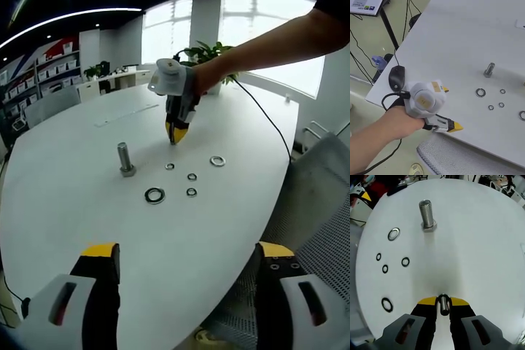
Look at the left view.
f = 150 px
**I'd like the distance from the camera to the washers located at (154, 194). Reply in plain English.**
26.2 cm.

**camera to the spot at (149, 262) longer than camera to the spot at (146, 157)?**
No

**how far is it the spot at (310, 202) to the washers located at (154, 194)
Reply in plain English.**
About 30.8 cm, straight-line.

